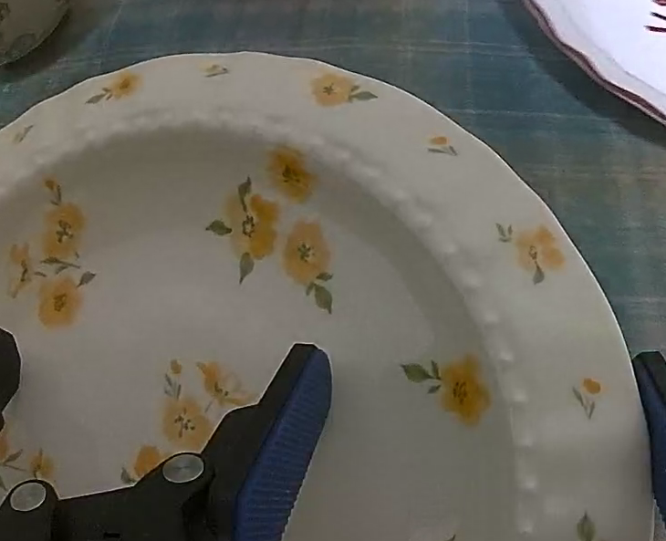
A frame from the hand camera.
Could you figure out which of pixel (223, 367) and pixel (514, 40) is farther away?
pixel (514, 40)
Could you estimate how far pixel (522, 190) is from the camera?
114 mm
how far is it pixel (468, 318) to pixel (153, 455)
86 mm
